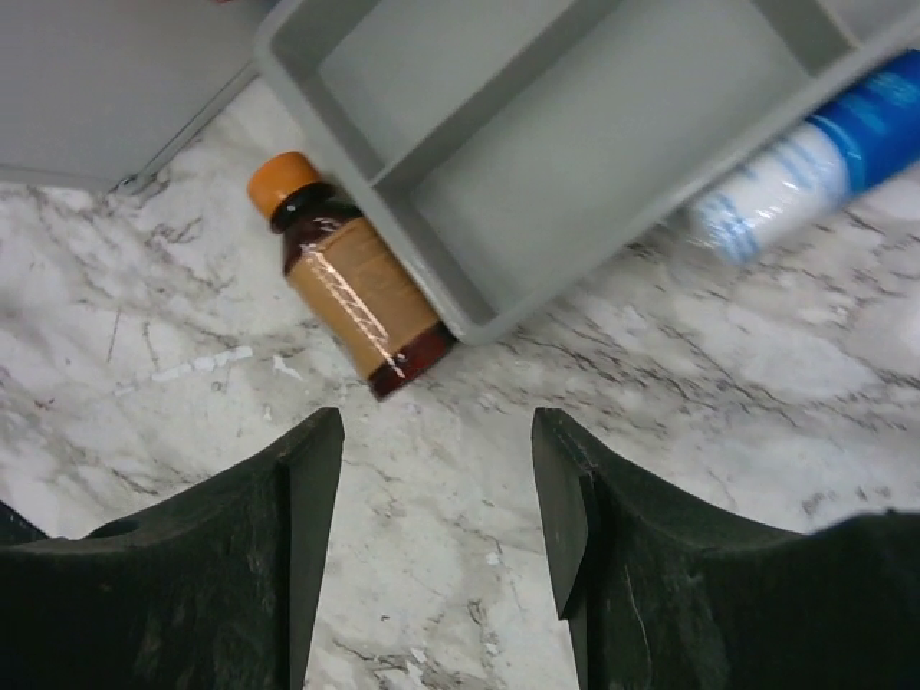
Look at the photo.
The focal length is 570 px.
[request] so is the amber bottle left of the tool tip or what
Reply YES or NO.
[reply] YES
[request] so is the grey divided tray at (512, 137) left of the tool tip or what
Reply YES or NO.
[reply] NO
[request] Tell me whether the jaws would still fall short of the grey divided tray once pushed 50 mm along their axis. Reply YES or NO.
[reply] YES
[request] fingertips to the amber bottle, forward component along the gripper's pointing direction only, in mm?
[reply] 71 mm
